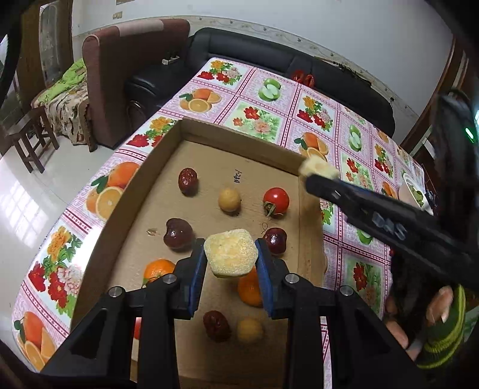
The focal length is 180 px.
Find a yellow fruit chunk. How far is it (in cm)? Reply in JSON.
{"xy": [230, 256], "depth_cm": 10.1}
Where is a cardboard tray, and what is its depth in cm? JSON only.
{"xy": [239, 140], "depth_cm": 25.3}
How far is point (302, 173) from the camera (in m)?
0.158
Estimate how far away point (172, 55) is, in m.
1.097
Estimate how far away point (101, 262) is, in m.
0.130
